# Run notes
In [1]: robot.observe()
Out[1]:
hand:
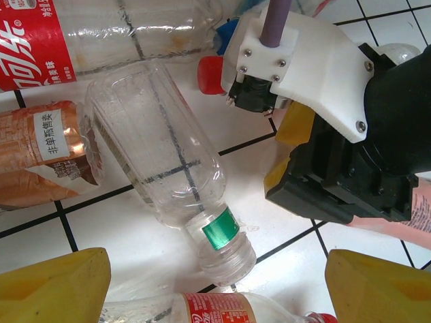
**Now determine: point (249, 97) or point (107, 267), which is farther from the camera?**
point (249, 97)

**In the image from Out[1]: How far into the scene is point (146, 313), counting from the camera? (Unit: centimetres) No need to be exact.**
19 cm

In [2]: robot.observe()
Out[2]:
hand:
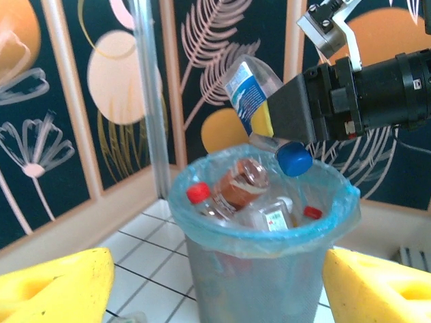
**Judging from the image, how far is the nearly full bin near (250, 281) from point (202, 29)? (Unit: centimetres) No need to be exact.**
63 cm

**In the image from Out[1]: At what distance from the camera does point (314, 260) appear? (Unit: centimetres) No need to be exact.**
26 cm

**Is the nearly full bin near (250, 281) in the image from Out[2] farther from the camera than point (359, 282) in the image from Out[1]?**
yes

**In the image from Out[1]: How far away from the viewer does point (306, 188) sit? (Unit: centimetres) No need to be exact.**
16 cm

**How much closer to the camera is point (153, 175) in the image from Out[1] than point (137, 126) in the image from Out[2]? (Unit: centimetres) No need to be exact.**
67 cm

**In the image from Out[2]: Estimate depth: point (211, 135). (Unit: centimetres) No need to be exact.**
82 cm

